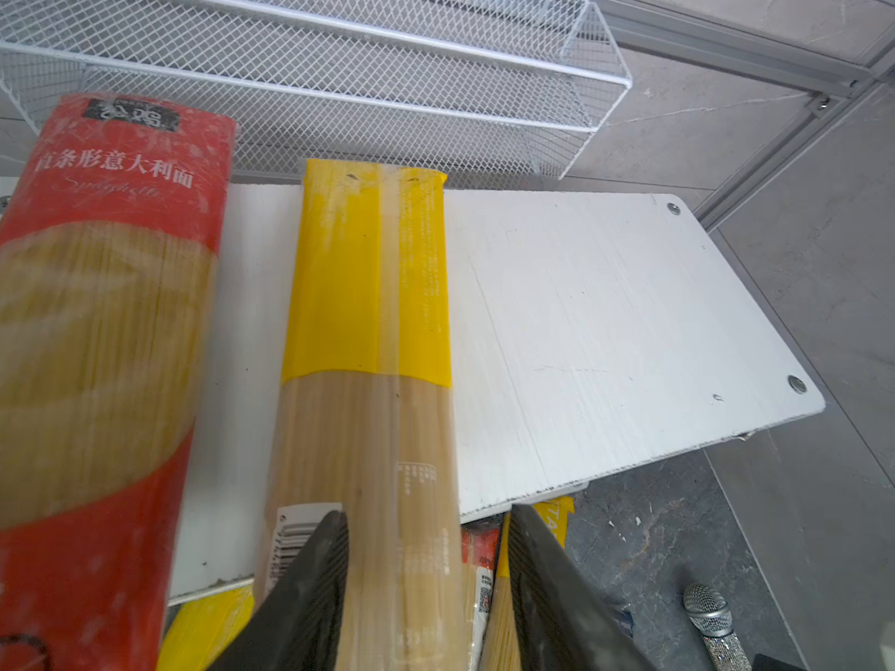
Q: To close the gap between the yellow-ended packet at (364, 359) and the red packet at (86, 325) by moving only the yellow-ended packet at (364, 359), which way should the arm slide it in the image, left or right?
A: Left.
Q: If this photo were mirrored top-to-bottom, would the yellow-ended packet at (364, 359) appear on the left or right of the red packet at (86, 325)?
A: Right.
